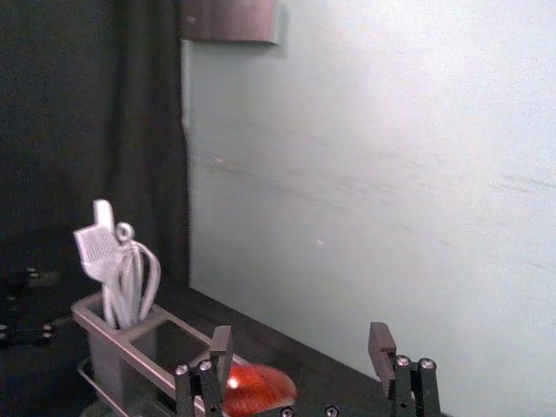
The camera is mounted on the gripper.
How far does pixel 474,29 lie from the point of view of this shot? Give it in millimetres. Around 585 millimetres
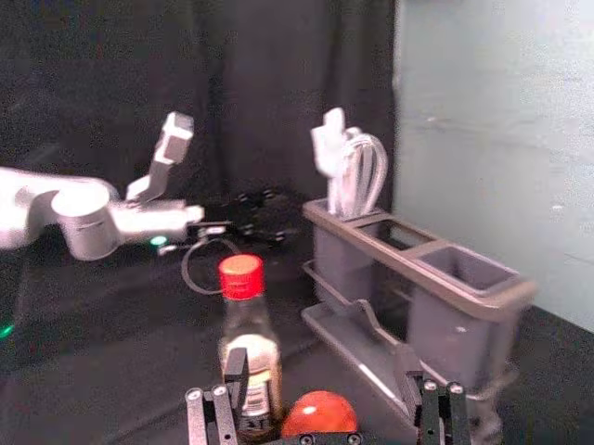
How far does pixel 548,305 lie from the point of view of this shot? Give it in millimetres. Around 785 millimetres
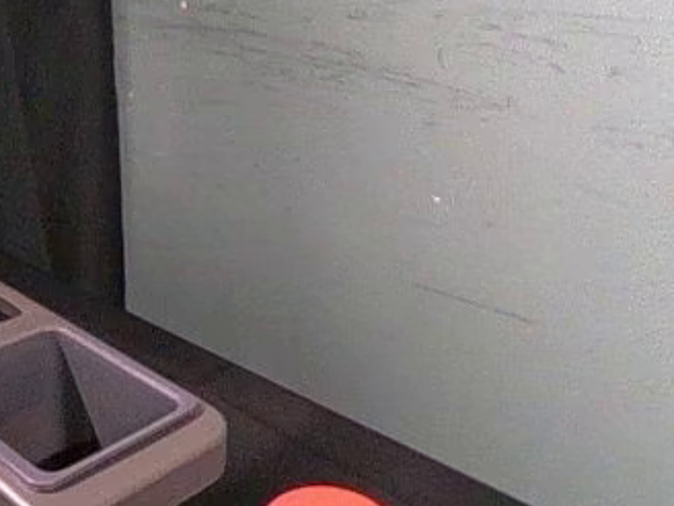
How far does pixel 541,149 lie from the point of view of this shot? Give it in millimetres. Around 710 millimetres
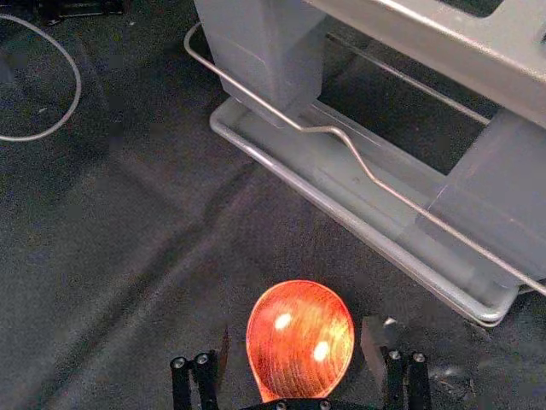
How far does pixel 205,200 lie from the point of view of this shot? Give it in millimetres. Around 257 millimetres
